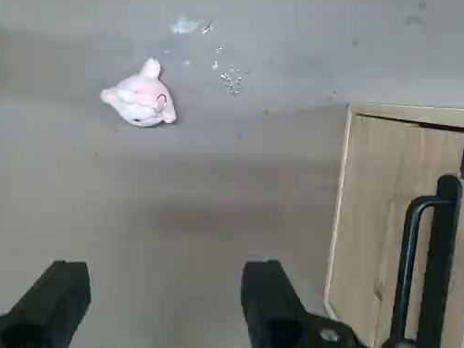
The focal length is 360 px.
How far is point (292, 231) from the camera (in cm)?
58.6
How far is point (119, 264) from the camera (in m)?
0.604
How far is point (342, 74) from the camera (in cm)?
54.3
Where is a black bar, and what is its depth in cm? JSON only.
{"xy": [440, 256], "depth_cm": 32.1}
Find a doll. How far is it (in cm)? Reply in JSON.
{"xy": [140, 99], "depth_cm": 48.2}
